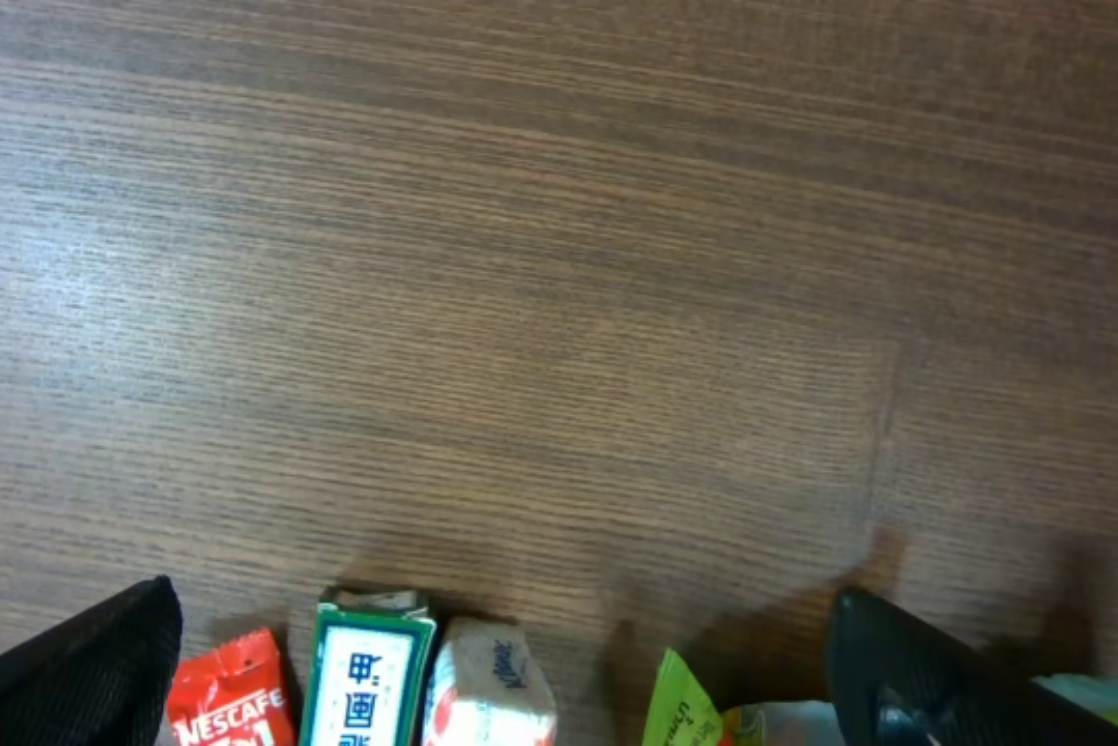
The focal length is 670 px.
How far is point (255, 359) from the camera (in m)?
0.208
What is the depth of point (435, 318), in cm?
20.7
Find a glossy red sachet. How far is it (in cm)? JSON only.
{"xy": [228, 703], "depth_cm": 19.5}
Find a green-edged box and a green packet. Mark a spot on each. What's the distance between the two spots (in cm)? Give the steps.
Green-edged box: pixel (375, 628), depth ~ 18.2 cm
Green packet: pixel (675, 713), depth ~ 18.3 cm
Gap across the image ~ 8.5 cm
Depth gap = 18.3 - 18.2 = 0.1 cm
Total distance = sqrt(gap across the image**2 + depth gap**2) = sqrt(8.5**2 + 0.1**2) = 8.5 cm
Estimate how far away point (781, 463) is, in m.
0.207
